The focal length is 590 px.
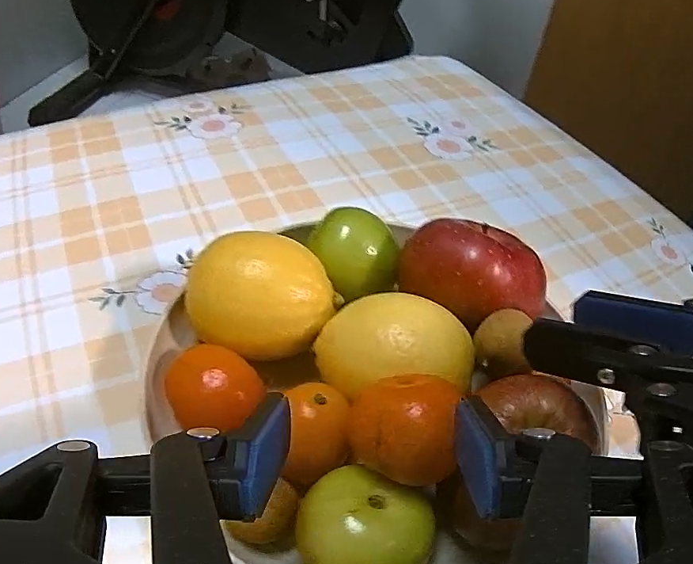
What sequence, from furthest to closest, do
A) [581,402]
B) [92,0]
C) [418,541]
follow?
1. [92,0]
2. [581,402]
3. [418,541]

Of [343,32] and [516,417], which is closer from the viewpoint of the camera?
[516,417]

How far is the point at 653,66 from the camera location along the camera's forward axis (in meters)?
0.666

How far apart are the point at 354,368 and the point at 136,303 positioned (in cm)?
13.0

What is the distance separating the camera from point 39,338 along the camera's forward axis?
25.9cm

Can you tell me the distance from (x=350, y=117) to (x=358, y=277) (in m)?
0.216

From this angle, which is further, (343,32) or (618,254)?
(343,32)

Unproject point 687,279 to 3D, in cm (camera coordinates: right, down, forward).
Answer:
(23.1, -0.1, 35.4)

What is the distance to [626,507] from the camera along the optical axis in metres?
0.091

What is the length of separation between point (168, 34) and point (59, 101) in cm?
30.0

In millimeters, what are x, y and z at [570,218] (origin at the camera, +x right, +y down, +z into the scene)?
(153, -43, 382)

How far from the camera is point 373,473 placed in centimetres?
18.8

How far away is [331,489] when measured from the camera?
0.606 ft

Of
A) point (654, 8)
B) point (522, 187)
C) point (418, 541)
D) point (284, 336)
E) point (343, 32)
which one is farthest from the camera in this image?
point (343, 32)

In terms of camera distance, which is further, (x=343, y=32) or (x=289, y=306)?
(x=343, y=32)

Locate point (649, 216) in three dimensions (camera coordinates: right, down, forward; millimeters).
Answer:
(227, -48, 402)

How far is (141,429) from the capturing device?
23.6 centimetres

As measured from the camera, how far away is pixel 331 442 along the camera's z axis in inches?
7.72

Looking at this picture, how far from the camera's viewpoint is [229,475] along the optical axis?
101 millimetres

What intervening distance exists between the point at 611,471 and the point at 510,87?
140.2 centimetres

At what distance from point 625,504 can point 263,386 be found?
0.527 ft

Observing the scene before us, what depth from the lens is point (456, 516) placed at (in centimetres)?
18.6

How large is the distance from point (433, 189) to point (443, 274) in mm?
151
